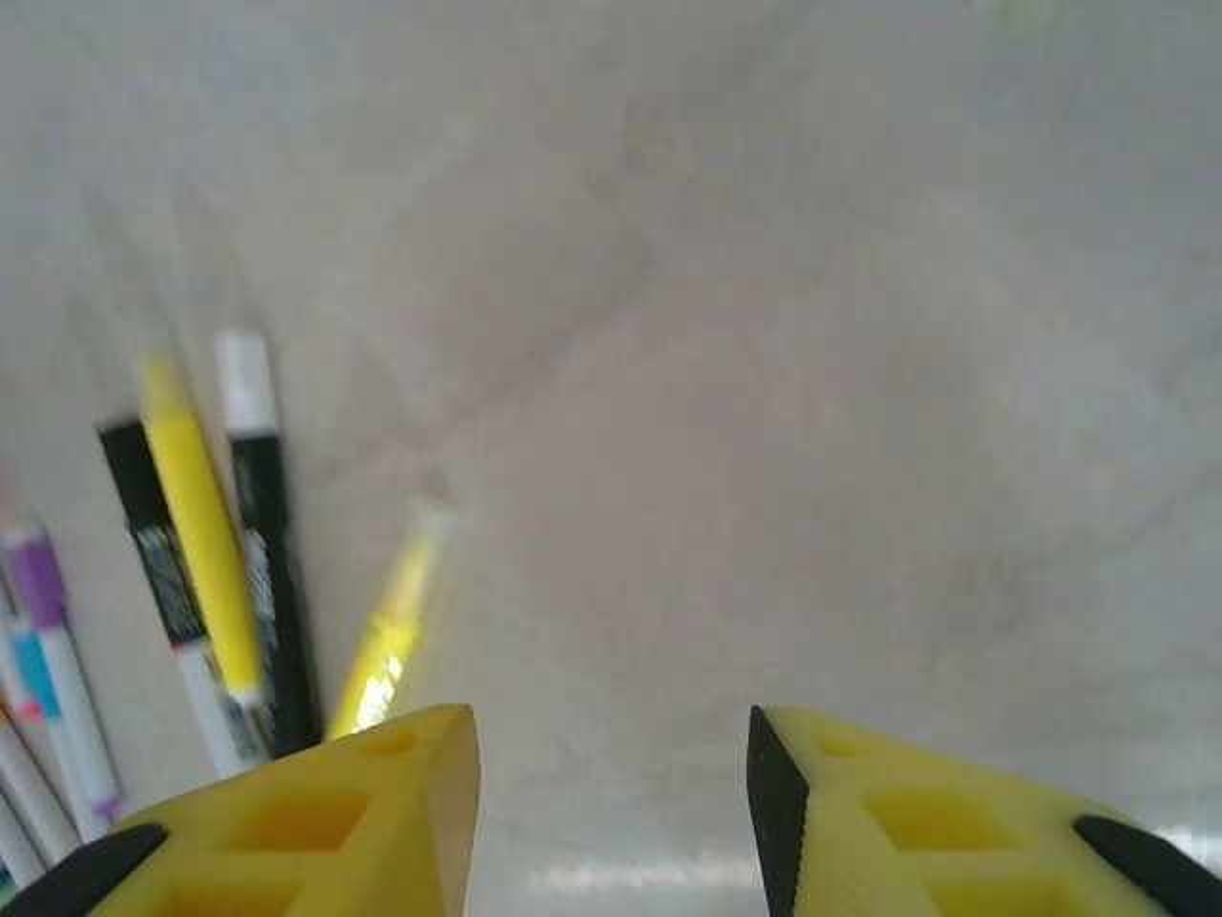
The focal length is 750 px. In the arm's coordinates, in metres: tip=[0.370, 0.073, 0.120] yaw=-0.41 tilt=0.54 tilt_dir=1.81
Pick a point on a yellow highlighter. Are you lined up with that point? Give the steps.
Yellow highlighter: at (172, 428)
Where the gripper would land: (755, 583)
Error right in the picture ~ -0.189 m
Error up in the picture ~ 0.042 m
Picture right, in the arm's axes = (cos(yaw), sin(yaw)) = (cos(-0.41), sin(-0.41)) = (0.917, -0.399)
Picture up, in the arm's axes = (-sin(yaw), cos(yaw)) = (0.399, 0.917)
Move = error right * picture right + error up * picture up = -0.189 * (0.917, -0.399) + 0.042 * (0.399, 0.917) = (-0.157, 0.114) m
Target = tip + move = (0.370, 0.073) + (-0.157, 0.114) = (0.213, 0.187) m
Distance to move = sqrt((-0.157)**2 + 0.114**2) = 0.194 m
Lined up (within 0.02 m)? 0.194 >= 0.02, so no
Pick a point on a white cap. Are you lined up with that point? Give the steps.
White cap: at (243, 358)
Where the gripper would land: (755, 583)
Error right in the picture ~ -0.160 m
Error up in the picture ~ 0.064 m
Picture right, in the arm's axes = (cos(yaw), sin(yaw)) = (cos(-0.41), sin(-0.41)) = (0.917, -0.399)
Picture up, in the arm's axes = (-sin(yaw), cos(yaw)) = (0.399, 0.917)
Move = error right * picture right + error up * picture up = -0.160 * (0.917, -0.399) + 0.064 * (0.399, 0.917) = (-0.121, 0.123) m
Target = tip + move = (0.370, 0.073) + (-0.121, 0.123) = (0.249, 0.196) m
Distance to move = sqrt((-0.121)**2 + 0.123**2) = 0.173 m
Lined up (within 0.02 m)? 0.173 >= 0.02, so no
